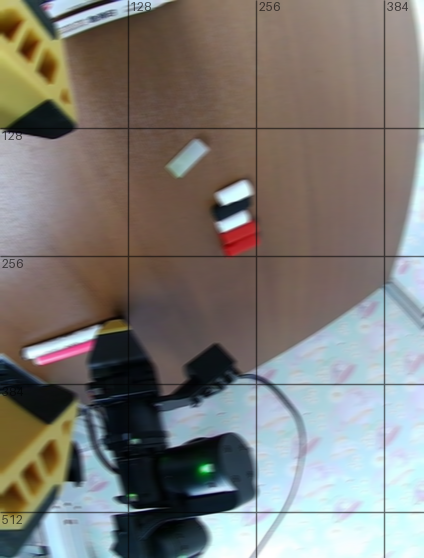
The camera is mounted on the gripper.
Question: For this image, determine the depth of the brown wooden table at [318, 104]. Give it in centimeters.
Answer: 25.4

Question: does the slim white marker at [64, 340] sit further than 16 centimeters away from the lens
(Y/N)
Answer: Y

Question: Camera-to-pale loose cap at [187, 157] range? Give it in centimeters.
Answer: 23.8

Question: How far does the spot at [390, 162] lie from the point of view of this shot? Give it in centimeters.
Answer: 35.3

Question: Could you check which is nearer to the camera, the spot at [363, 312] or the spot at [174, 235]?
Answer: spot at [174, 235]

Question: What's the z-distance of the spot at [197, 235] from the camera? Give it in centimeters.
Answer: 30.3

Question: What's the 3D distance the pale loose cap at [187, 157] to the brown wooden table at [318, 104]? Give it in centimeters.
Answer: 15.4

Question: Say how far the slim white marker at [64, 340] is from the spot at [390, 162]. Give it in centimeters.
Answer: 50.9

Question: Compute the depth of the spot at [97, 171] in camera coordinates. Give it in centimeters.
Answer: 22.1

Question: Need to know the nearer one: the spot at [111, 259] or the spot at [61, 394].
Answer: spot at [61, 394]

